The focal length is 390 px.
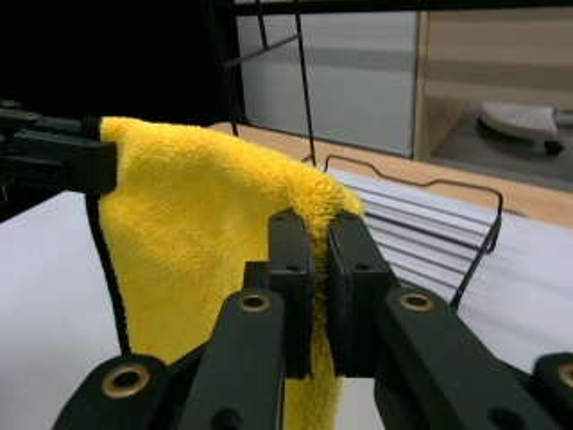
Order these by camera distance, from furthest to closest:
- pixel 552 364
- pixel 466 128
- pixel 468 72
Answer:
pixel 466 128, pixel 468 72, pixel 552 364

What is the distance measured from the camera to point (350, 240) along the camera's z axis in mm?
89

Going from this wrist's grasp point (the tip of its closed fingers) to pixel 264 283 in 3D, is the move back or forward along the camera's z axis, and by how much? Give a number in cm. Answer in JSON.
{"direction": "back", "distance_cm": 2.7}

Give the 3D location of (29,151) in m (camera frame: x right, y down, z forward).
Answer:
(-0.107, -0.026, 0.158)

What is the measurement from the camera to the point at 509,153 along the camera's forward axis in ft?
5.489

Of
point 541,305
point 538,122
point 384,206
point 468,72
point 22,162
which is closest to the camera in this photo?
point 22,162

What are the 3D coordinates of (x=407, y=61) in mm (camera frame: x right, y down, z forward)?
(437, -555, 1415)

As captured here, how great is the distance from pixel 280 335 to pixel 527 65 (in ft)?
4.866

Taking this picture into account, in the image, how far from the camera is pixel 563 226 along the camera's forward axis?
0.409 metres

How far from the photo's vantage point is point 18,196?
1445mm

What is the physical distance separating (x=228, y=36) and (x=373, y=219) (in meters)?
1.421

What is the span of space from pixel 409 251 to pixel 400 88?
4.117 ft

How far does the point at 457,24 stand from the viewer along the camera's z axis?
1.295m

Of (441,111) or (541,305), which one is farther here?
(441,111)

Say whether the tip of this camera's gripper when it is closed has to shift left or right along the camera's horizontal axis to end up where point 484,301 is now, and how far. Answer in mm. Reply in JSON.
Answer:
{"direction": "right", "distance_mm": 157}

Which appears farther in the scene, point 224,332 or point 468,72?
point 468,72

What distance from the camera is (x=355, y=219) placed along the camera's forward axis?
0.334 feet

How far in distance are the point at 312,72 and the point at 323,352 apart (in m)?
1.707

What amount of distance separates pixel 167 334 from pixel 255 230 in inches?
3.10

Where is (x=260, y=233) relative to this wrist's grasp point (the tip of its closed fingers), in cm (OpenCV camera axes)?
(-1.6, 0.0, 2.5)

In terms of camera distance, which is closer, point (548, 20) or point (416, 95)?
point (548, 20)

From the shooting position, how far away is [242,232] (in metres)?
0.149

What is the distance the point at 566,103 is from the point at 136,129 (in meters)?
1.452

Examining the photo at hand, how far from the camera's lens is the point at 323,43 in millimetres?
1573

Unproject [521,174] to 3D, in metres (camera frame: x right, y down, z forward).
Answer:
(0.921, -0.158, 1.534)

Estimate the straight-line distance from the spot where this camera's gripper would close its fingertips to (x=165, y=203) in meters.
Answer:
0.081

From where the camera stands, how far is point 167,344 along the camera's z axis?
183mm
